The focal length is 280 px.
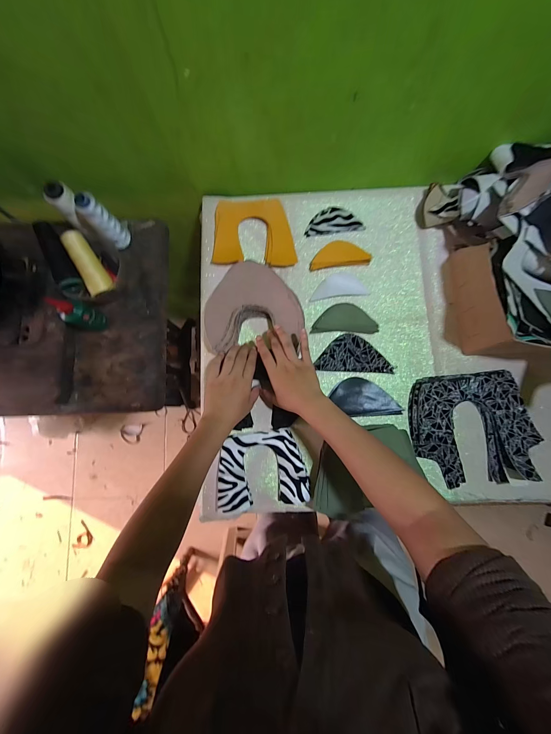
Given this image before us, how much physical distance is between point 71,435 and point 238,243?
3.767 feet

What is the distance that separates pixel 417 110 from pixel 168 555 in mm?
696

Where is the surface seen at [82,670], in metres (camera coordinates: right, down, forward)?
(-0.145, 0.229, 0.208)

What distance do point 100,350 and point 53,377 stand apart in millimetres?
91

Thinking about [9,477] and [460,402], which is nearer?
[460,402]

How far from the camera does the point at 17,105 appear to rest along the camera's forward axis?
1.302 feet

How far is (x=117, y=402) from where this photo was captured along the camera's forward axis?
520 mm

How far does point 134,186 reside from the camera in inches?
21.28

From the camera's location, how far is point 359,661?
18.9 centimetres

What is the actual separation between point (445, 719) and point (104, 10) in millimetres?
666

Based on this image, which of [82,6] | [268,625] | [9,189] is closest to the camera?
[268,625]

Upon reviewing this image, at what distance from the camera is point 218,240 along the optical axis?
1.731ft

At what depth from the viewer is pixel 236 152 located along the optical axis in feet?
1.54

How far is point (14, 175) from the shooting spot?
49.8 centimetres

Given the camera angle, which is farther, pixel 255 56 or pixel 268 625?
pixel 255 56

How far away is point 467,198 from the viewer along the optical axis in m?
0.46

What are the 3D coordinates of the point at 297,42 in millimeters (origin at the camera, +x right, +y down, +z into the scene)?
(27, -392, 333)

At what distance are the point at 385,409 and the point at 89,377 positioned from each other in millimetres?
548

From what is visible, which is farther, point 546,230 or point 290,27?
point 546,230

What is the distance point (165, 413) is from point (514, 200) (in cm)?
124.1

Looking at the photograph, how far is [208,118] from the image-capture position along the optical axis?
1.362 ft

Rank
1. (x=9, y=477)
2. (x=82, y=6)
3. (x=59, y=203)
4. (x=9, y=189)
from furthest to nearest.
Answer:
(x=9, y=477)
(x=9, y=189)
(x=59, y=203)
(x=82, y=6)

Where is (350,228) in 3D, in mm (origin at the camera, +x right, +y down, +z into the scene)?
(146, -270, 537)
